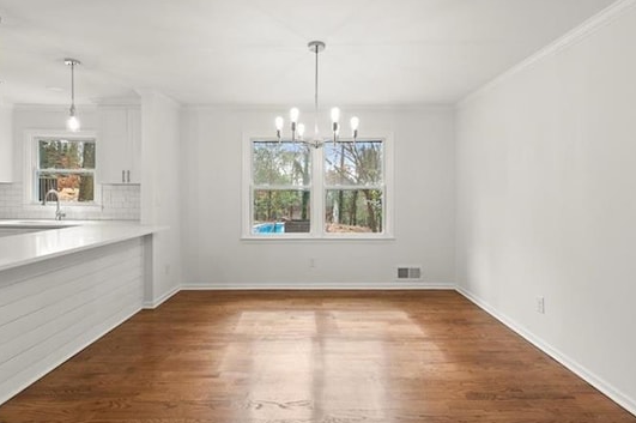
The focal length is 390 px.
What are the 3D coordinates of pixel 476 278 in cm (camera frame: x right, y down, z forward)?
(185, 78, 468)

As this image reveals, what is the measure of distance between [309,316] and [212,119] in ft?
9.44

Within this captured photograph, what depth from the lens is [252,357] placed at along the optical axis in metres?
3.13

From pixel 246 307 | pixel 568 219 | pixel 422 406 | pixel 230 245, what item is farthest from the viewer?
pixel 230 245

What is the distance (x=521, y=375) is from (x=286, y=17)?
9.69ft

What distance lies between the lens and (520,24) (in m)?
2.69

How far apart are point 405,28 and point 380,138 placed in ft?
8.51

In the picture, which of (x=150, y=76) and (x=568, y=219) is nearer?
(x=568, y=219)

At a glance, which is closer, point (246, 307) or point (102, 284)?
point (102, 284)

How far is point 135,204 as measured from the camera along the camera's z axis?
522 centimetres

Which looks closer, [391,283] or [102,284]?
[102,284]

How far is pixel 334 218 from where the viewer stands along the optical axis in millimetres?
5410

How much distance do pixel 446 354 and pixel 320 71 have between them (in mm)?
2711

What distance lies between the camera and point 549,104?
316 cm

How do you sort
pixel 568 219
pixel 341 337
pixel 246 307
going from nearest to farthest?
pixel 568 219 < pixel 341 337 < pixel 246 307

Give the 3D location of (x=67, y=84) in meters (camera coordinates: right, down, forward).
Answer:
(-2.74, -1.39, 4.23)

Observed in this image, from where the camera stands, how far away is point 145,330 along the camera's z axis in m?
3.74

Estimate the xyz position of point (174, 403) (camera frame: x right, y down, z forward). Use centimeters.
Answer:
(-89, 118, 246)

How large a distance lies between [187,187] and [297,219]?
1.53 meters

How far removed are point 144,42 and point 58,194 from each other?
3.30 m

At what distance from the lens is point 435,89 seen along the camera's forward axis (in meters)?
4.40

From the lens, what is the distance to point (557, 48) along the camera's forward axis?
3002mm

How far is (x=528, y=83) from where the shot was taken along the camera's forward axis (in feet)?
11.3
